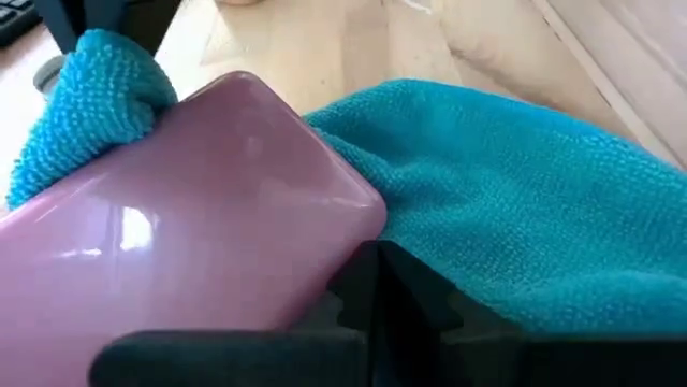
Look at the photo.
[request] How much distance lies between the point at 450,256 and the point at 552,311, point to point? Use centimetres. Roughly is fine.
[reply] 3 cm
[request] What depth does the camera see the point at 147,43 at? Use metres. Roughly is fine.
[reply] 0.10 m
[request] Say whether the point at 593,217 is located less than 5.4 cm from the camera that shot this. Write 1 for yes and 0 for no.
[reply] 0
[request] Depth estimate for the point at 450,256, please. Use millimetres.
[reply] 108 mm
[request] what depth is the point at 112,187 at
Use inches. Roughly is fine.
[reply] 3 in
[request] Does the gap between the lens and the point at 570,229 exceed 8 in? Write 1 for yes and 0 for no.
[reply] 0
